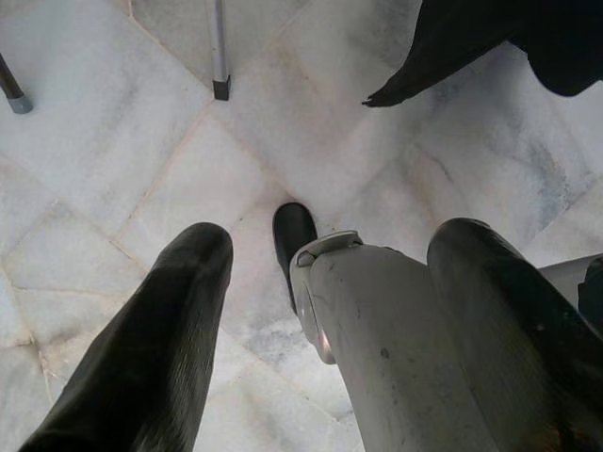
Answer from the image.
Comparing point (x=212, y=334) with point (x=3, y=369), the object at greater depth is point (x=3, y=369).
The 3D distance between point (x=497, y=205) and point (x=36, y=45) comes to 78.9 cm.
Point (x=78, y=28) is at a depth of 58.5 cm.
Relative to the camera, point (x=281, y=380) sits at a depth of 67.4 cm.
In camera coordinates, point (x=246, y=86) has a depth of 61.1 cm.
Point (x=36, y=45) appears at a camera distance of 58.4 cm.
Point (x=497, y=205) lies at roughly 67.0 cm from the camera.
